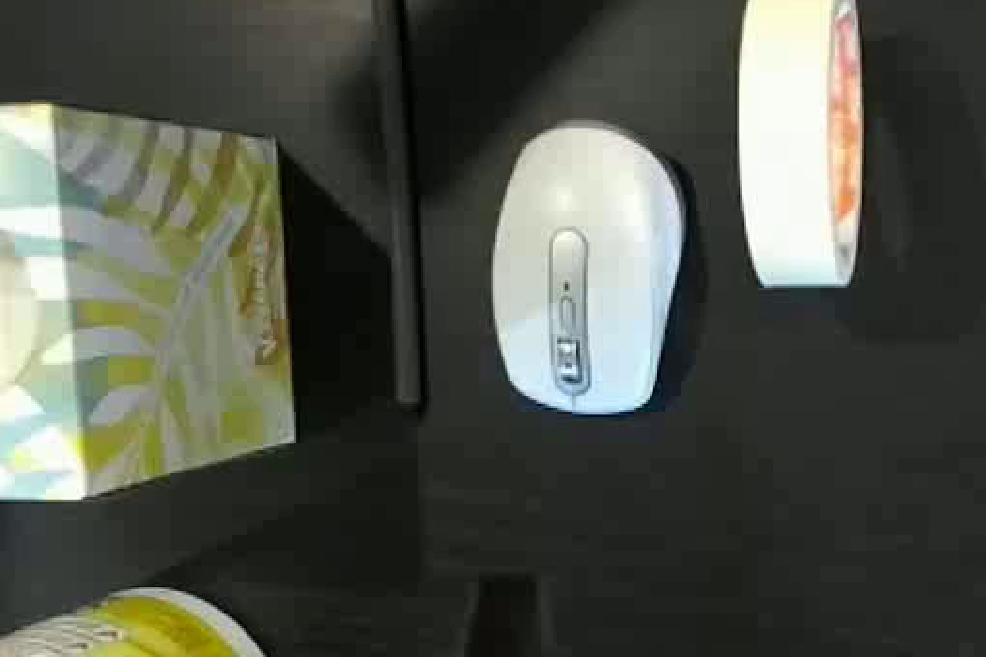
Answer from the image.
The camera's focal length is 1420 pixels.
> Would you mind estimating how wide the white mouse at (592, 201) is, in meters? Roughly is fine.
Something like 0.06 meters.
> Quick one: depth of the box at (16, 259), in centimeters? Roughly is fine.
It's 40 centimeters away.
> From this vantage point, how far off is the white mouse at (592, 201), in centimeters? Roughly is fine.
Approximately 46 centimeters.
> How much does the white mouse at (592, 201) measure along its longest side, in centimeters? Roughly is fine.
Roughly 10 centimeters at its longest.
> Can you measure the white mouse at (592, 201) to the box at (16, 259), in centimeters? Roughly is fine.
It comes to 17 centimeters.
